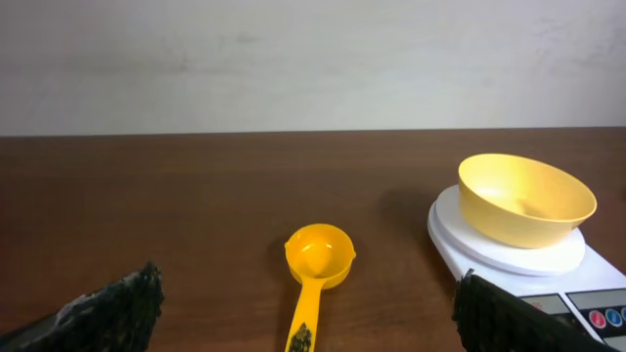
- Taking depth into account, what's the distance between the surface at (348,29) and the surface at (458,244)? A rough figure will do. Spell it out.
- four hundred millimetres
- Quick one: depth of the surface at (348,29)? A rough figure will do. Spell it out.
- five hundred forty-two millimetres
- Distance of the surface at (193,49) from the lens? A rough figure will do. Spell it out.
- five hundred thirty-six millimetres
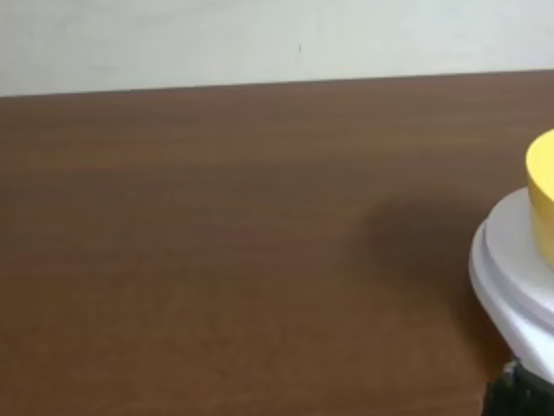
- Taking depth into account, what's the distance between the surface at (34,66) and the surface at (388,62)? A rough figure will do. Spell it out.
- three hundred forty-three millimetres
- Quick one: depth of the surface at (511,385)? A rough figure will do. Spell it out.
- one hundred millimetres
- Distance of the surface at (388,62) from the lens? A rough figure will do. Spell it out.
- six hundred forty-two millimetres
